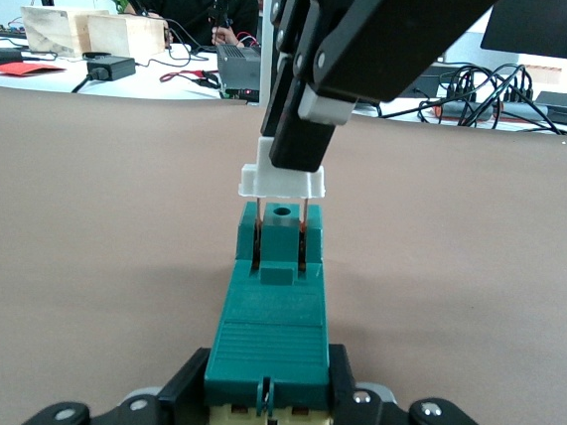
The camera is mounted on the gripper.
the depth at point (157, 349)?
16.9 cm
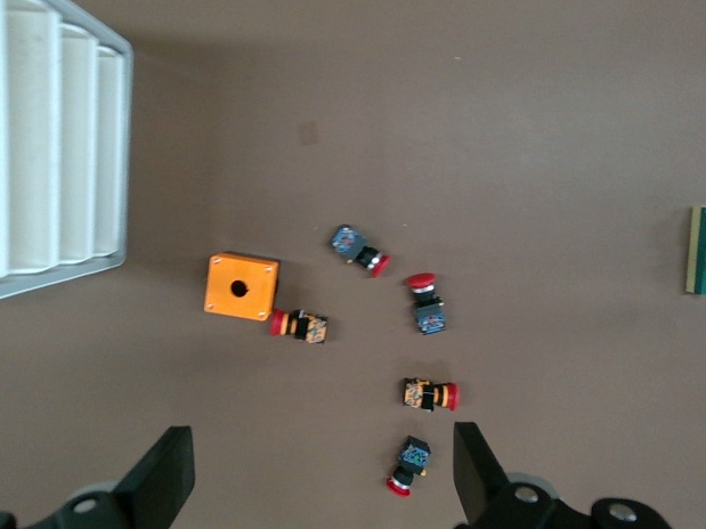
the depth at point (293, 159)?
58.3 cm
